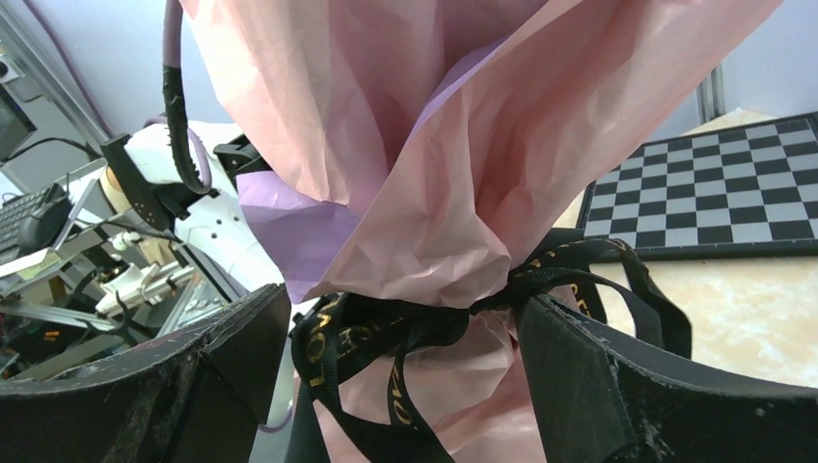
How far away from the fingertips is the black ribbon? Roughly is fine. 19 millimeters
